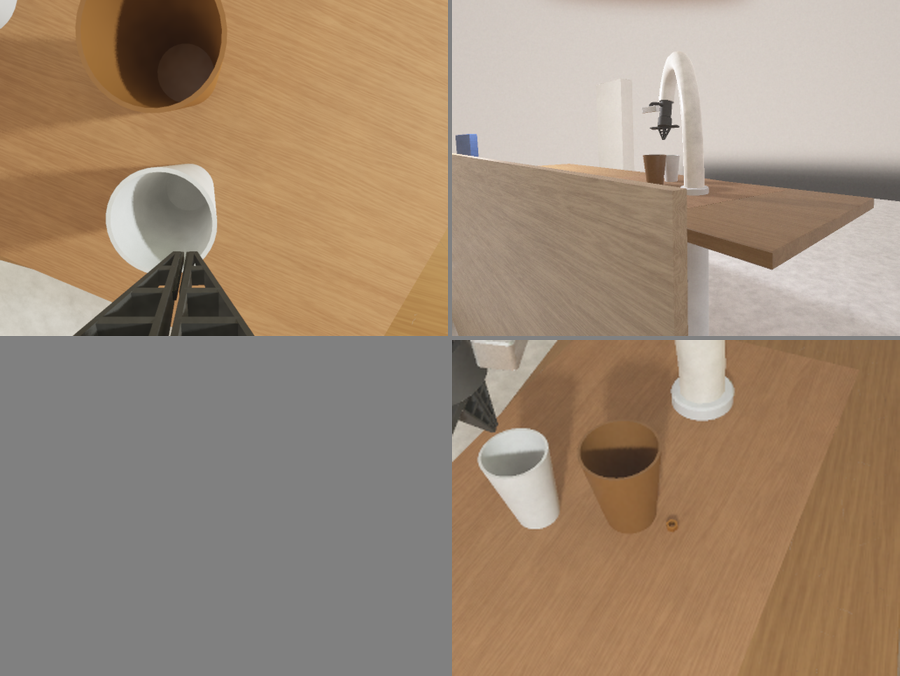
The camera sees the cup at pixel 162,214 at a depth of 25 cm.
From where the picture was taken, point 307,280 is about 29 cm away.
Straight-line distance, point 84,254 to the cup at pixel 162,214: 12 cm.
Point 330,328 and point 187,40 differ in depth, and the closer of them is point 187,40.
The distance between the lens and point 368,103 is 26 cm.
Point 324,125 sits 26 cm from the camera.
